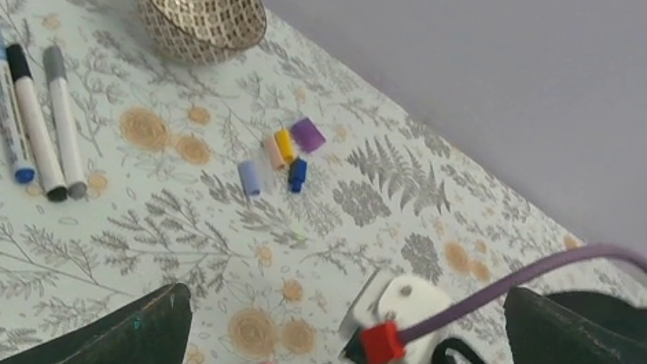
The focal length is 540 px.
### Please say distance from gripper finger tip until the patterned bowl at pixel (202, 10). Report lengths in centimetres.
43.6 centimetres

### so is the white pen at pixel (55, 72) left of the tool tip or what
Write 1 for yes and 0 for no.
1

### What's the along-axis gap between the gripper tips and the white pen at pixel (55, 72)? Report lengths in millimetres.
256 millimetres

